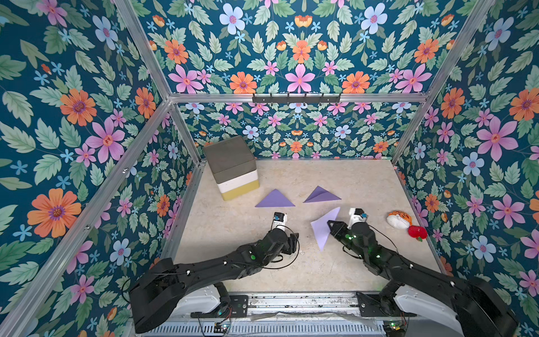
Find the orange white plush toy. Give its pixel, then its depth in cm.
(398, 219), 90.7 cm
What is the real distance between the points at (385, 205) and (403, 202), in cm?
9.8
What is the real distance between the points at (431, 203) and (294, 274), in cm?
71.5
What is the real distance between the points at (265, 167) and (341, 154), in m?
0.460
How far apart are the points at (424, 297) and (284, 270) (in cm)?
47.7
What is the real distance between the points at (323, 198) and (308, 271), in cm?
34.1
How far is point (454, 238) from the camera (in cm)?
83.9
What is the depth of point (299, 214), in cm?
99.7
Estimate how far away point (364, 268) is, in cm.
84.3
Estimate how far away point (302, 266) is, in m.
0.847
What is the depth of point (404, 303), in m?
0.605
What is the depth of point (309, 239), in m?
0.915
